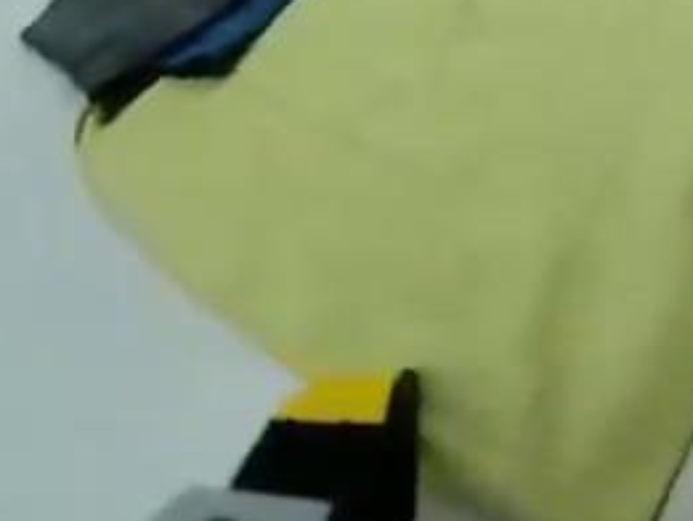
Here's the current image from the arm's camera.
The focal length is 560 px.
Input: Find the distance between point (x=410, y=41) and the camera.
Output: Around 20.1 centimetres.
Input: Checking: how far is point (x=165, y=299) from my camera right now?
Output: Approximately 17.3 centimetres.
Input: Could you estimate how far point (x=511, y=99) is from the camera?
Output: Approximately 17.3 centimetres.
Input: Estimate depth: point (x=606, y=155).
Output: Somewhere near 15.2 centimetres.
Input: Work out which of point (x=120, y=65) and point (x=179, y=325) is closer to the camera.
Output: Pretty sure it's point (x=179, y=325).
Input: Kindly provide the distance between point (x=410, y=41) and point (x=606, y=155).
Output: I get 9.0 centimetres.
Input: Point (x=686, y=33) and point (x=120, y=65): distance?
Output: Around 24.2 centimetres, point to point.
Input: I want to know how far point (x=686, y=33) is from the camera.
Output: Close to 16.6 centimetres.
